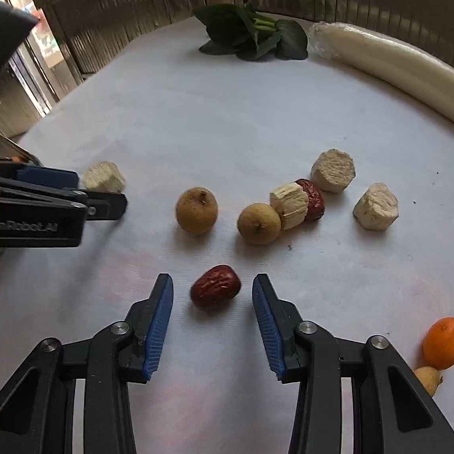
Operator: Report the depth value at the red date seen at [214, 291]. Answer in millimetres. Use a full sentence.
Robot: The red date seen at [214, 291] appears at a camera distance of 120 millimetres.
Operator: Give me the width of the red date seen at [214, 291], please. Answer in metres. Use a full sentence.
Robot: The width of the red date seen at [214, 291] is 0.019 metres.
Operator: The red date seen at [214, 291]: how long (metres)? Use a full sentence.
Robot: Based on the photo, the length of the red date seen at [214, 291] is estimated at 0.027 metres.
